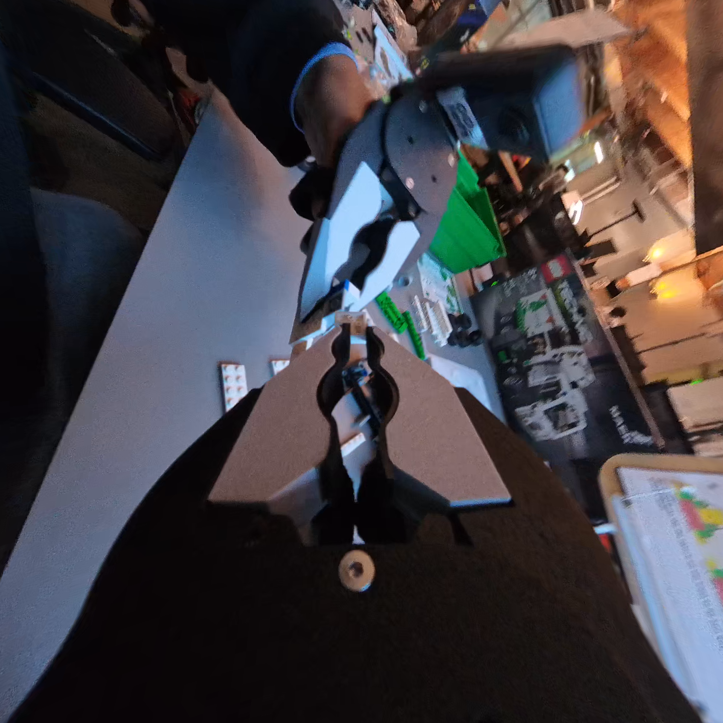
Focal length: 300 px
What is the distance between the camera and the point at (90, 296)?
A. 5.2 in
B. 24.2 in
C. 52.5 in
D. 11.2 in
D
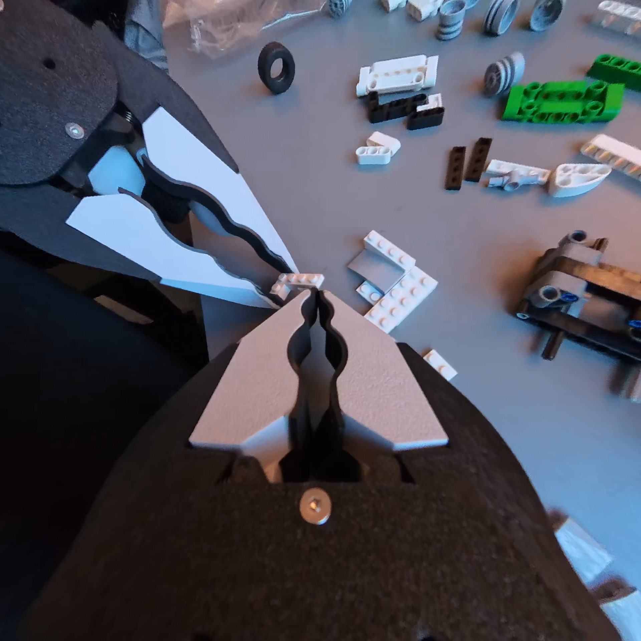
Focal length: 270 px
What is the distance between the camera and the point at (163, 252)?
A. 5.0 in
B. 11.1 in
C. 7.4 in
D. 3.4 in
A
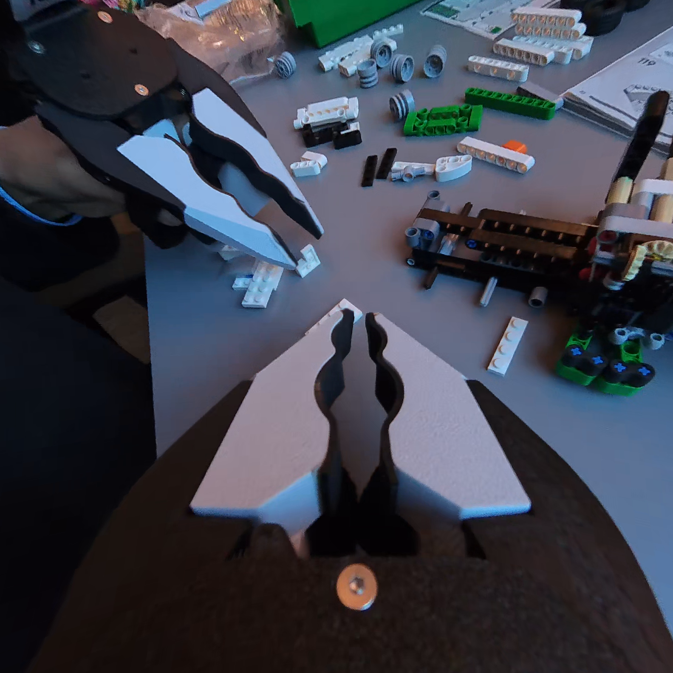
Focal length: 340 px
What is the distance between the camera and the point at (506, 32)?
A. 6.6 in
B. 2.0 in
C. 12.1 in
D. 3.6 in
C
